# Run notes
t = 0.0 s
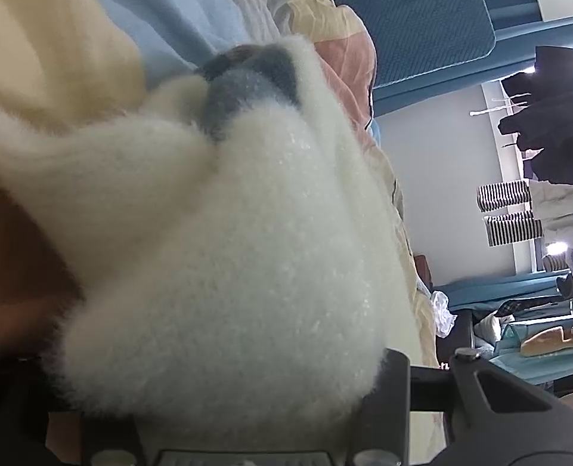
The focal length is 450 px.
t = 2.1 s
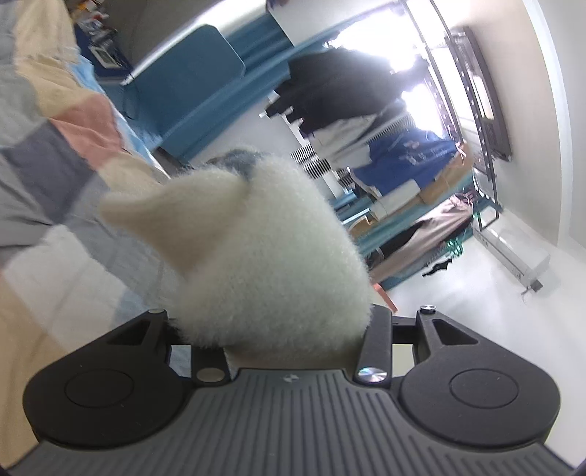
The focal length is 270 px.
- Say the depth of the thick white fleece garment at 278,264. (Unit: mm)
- 78 mm
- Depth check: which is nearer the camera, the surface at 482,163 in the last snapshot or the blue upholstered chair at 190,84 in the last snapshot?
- the blue upholstered chair at 190,84 in the last snapshot
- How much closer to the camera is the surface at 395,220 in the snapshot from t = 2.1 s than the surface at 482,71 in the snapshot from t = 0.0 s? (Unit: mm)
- 374 mm
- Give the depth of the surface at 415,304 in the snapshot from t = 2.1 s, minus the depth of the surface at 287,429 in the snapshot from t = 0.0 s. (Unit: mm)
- 2249 mm
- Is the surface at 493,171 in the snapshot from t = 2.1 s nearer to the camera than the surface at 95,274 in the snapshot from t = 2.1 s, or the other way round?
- the surface at 95,274 in the snapshot from t = 2.1 s
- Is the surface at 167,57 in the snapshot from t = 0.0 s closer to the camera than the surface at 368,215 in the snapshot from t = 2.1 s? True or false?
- true
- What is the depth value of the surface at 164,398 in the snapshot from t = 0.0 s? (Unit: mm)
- 73 mm
